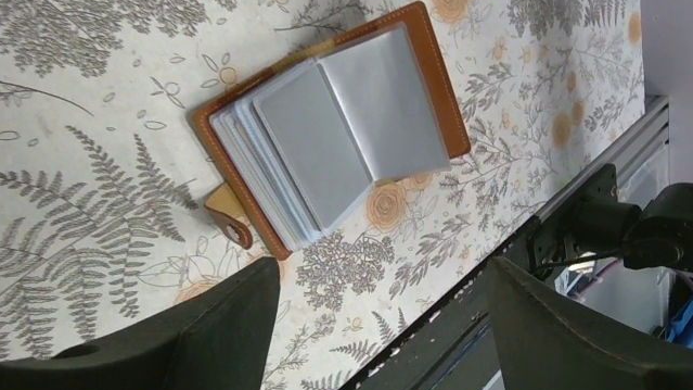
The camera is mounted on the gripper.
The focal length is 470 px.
**Left or right: which way must the jaws travel to line up with the holder at (333, 131)?**
left

**how much further does the gripper need to advance to be level with the holder at (333, 131)**
~5.3 inches

